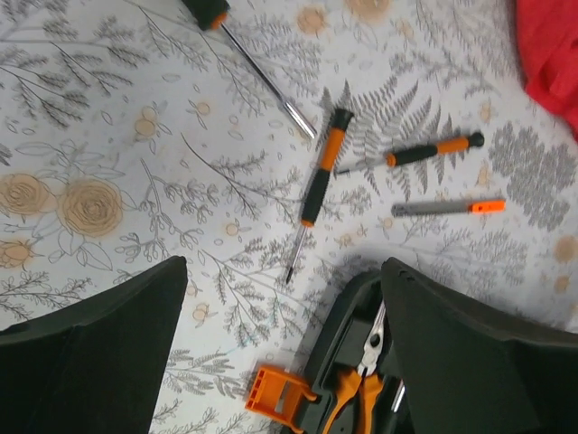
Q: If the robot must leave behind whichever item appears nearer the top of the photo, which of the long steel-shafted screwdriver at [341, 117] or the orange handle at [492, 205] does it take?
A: The orange handle
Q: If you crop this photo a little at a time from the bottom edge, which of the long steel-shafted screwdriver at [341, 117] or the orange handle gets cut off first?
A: The orange handle
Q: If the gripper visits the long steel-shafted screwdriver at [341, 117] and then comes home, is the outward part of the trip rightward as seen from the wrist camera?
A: Yes
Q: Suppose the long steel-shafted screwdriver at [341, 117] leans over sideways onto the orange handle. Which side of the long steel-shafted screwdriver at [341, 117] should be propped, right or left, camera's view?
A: Right
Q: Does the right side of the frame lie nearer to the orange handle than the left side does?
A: Yes
